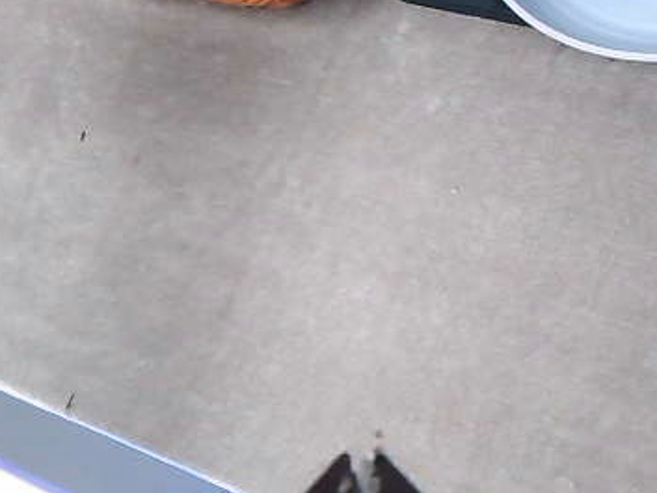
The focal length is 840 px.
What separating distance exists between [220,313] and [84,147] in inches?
5.63

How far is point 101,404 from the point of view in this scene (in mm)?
449

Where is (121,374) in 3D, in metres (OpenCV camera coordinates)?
(-0.110, 0.069, 0.450)

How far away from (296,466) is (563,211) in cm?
17.3

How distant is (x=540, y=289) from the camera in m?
0.375

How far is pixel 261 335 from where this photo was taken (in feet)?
1.389

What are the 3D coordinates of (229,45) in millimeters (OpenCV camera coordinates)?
(-55, -112, 483)

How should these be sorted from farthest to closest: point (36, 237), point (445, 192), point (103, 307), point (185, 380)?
1. point (36, 237)
2. point (103, 307)
3. point (185, 380)
4. point (445, 192)

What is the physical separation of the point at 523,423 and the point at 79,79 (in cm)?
33.5

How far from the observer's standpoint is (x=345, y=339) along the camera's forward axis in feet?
1.328

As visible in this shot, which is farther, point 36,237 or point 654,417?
point 36,237

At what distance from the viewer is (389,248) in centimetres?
40.9

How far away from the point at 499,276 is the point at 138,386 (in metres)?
0.198

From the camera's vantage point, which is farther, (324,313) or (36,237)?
(36,237)

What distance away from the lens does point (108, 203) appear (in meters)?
0.485

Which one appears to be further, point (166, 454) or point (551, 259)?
point (166, 454)

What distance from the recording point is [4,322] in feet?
1.610

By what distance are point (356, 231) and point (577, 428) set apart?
0.143 m

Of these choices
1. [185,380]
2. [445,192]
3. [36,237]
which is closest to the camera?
[445,192]

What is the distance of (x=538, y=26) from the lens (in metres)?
0.382

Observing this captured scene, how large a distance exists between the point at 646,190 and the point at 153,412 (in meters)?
0.265

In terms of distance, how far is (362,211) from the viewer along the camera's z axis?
42.1cm

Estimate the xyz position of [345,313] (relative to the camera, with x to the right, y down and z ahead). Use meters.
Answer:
(0.008, 0.033, 0.409)
